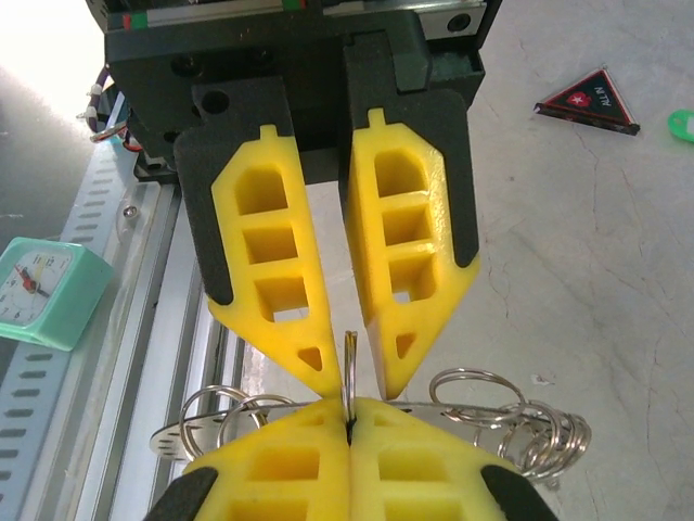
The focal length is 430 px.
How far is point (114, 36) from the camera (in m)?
0.093
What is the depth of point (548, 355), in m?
0.228
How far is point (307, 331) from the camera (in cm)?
9.4
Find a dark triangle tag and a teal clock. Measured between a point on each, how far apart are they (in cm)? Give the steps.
Dark triangle tag: pixel (591, 102), depth: about 30.4 cm
Teal clock: pixel (54, 282), depth: about 25.4 cm
Offset in the image plane: about 37.5 cm
Depth offset = 30.4 - 25.4 = 5.0 cm
Total distance = sqrt(offset in the image plane^2 + depth offset^2) = sqrt(37.5^2 + 5.0^2) = 37.8 cm
